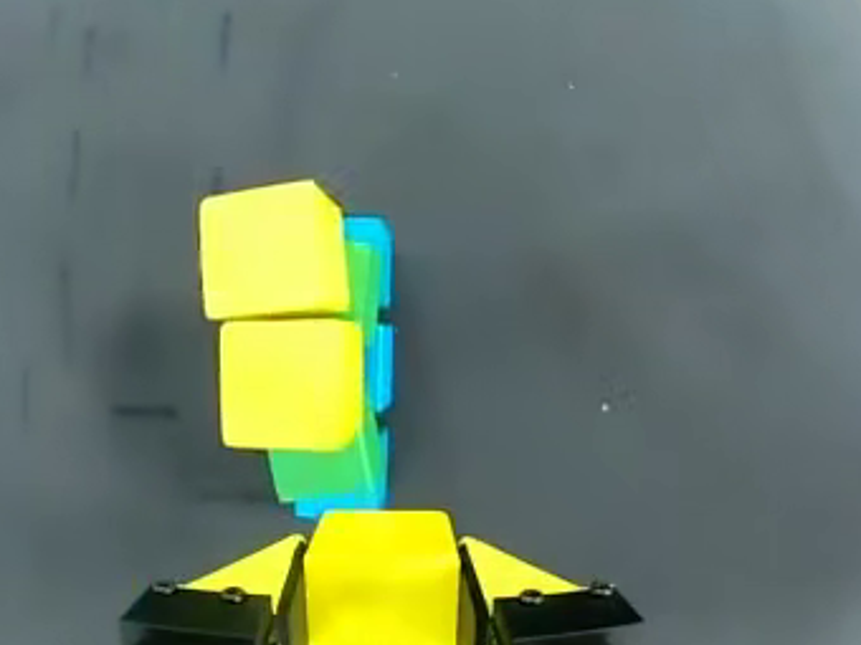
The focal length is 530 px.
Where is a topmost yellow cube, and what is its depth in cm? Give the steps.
Pixel: (267, 241)
Endpoints: (200, 254), (344, 245)
Apparent span = √((344 - 200)² + (254 - 245)²) = 144 px
Physical span ≈ 3.6 cm
Distance = focal length × physical span / apparent span = 530 × 3.6 / 144 = 13.2 cm
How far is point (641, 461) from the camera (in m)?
0.196
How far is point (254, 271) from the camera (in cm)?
12.5
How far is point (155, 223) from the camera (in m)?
0.222
